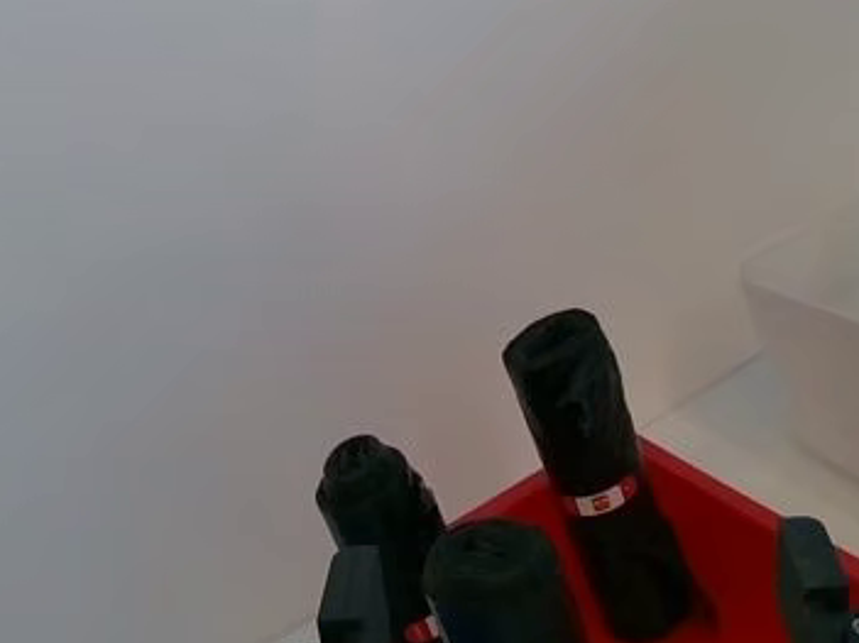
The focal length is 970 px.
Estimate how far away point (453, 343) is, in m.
0.56
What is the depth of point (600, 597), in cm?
44.3
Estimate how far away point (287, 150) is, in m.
0.49
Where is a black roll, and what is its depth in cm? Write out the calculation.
Location: (561, 360)
Edges: (561, 493), (641, 462)
Size in pixels = sqrt((641 - 561)**2 + (493 - 462)**2) = 86 px
Physical size ~ 3.7 cm
Depth = focal length * physical size / size in pixels = 970 * 3.7 / 86 = 41.7 cm
